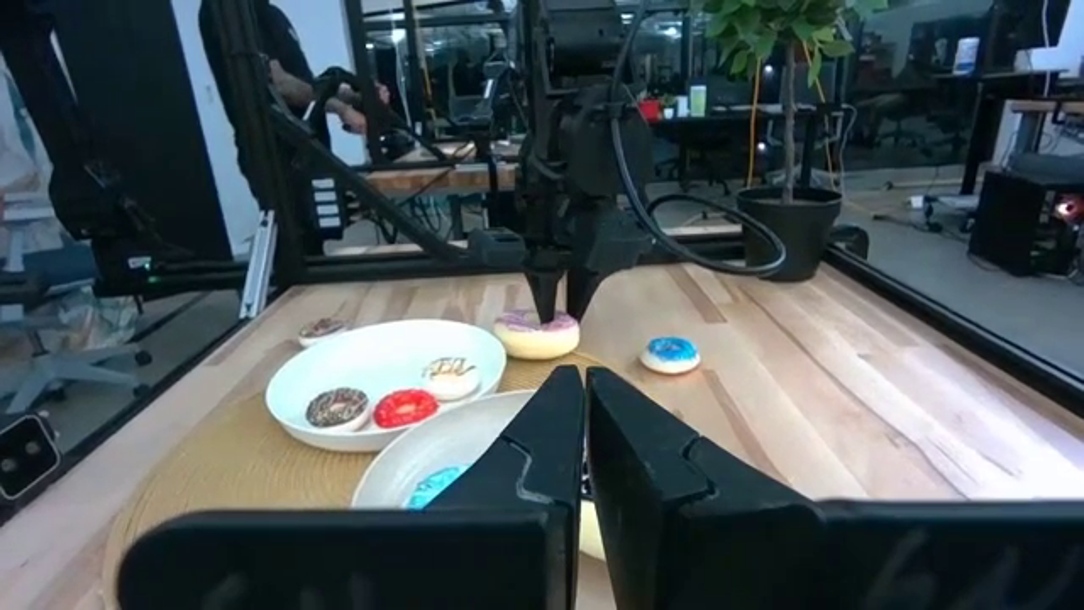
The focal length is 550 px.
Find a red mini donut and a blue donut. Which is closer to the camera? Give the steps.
Red mini donut: at (409, 407), depth ≈ 40.7 cm
Blue donut: at (671, 348), depth ≈ 48.9 cm
Compare the depths: 40.7 < 48.9
Closer: red mini donut
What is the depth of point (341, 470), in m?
0.367
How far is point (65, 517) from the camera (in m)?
0.342
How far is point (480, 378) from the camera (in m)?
0.444
